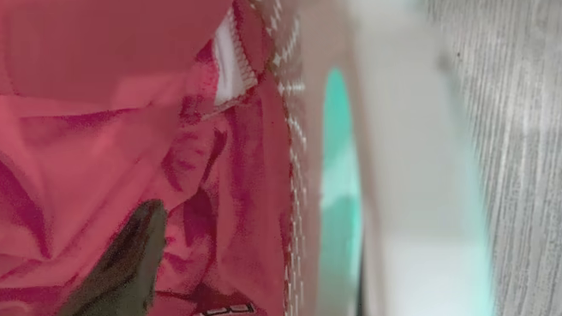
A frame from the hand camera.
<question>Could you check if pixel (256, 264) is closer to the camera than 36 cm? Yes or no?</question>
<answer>Yes</answer>
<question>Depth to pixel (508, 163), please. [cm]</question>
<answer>Close to 20.2 cm.</answer>
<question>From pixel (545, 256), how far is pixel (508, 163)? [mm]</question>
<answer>I get 48 mm.</answer>
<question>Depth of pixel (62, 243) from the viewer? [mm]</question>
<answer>Roughly 157 mm from the viewpoint.</answer>
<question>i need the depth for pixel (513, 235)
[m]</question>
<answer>Roughly 0.210 m from the viewpoint.</answer>
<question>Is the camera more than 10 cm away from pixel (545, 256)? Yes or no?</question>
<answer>Yes</answer>
